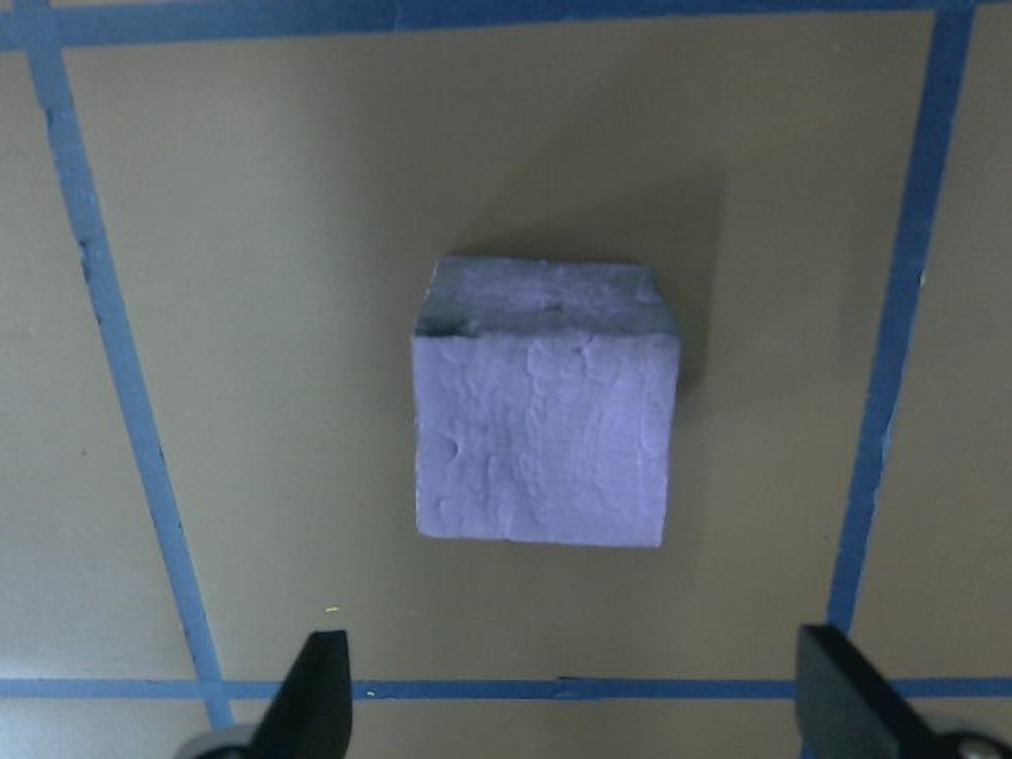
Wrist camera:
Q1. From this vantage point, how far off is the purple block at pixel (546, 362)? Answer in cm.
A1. around 16.4 cm

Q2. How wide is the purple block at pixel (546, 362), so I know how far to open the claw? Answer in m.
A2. around 0.059 m

